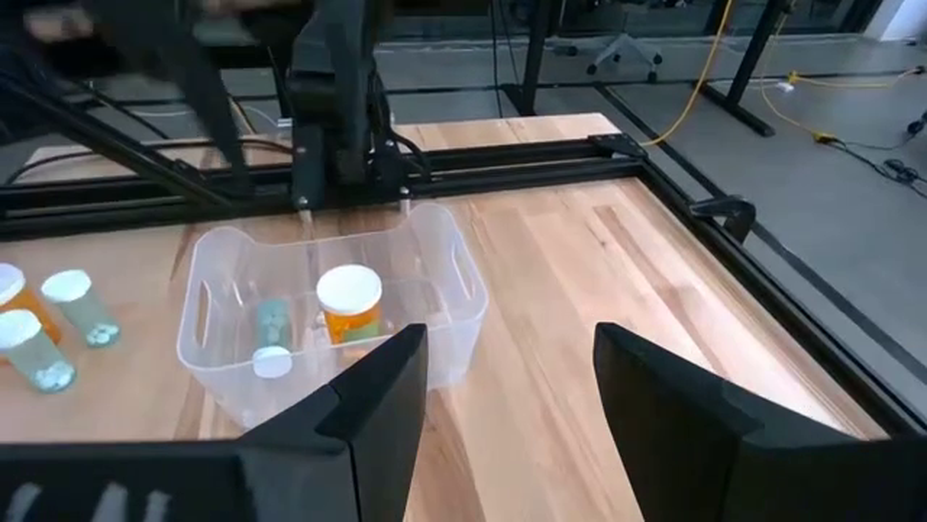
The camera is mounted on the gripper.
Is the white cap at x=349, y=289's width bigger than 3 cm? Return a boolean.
true

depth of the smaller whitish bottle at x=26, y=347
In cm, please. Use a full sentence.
In camera coordinates, the smaller whitish bottle at x=26, y=347 has a depth of 29.9 cm.

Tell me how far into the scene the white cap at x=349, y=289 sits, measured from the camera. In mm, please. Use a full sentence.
The white cap at x=349, y=289 is at a depth of 331 mm.

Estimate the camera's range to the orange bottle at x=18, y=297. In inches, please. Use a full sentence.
Measured from the camera, the orange bottle at x=18, y=297 is 12.3 in away.

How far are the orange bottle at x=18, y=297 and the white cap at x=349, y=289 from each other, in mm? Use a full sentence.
The white cap at x=349, y=289 lies at a distance from the orange bottle at x=18, y=297 of about 222 mm.

